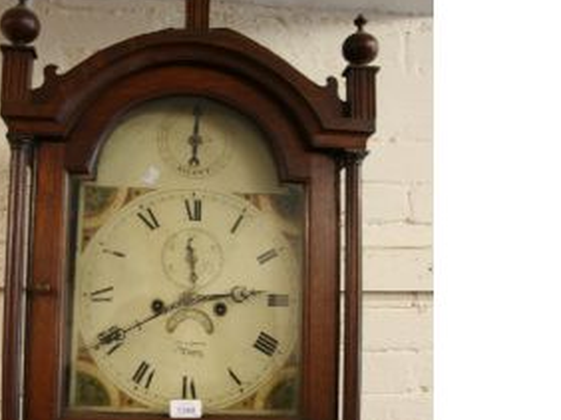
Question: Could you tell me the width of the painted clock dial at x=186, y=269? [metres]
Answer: 0.300

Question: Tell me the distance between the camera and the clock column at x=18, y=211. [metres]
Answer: 1.140

